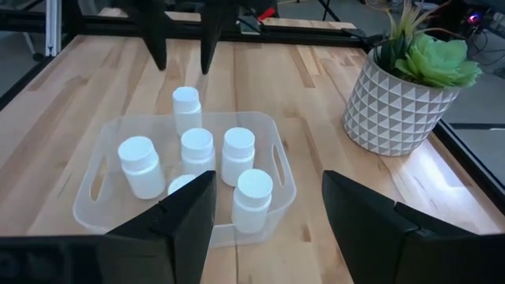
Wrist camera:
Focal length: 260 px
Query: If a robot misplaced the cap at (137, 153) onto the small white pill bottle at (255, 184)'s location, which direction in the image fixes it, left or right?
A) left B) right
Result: A
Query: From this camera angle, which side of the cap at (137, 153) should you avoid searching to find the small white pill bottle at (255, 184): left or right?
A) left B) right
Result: A
